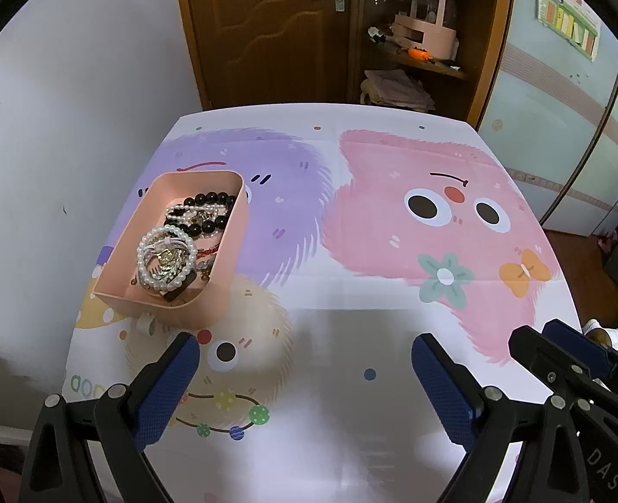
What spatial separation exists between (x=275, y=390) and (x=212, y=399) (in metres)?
0.057

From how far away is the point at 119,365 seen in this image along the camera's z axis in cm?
20.2

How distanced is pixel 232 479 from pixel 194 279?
19.6cm

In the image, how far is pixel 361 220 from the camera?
309 mm

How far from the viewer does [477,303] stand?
24.5 cm

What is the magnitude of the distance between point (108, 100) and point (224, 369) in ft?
3.167

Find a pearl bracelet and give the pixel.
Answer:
(166, 257)

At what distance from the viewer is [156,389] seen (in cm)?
6.9

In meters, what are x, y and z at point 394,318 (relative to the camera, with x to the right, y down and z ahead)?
(0.082, 0.063, 0.239)

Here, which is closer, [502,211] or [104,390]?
[104,390]

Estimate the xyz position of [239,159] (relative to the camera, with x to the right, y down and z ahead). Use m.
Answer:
(-0.105, -0.142, 0.382)

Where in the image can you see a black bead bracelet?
(207, 211)

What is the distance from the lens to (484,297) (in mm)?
249

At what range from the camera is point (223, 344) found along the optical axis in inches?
8.79

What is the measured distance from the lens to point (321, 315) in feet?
0.792

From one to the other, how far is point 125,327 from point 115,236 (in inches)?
5.73

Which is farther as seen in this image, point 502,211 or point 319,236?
point 502,211

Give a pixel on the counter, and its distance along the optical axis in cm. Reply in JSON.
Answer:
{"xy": [347, 315], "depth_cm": 24.1}

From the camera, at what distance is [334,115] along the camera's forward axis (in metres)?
0.467

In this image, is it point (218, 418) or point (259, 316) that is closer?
point (218, 418)
